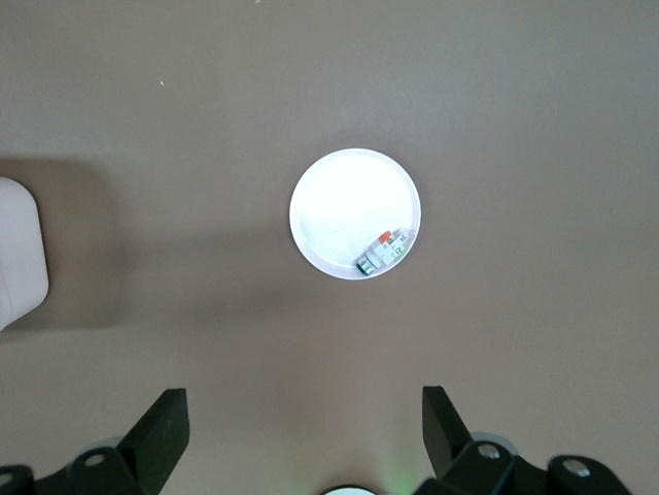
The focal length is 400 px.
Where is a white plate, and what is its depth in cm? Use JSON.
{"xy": [355, 195], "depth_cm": 56.9}
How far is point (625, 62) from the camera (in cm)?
53.5
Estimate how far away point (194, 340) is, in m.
0.61
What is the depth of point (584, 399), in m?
0.64
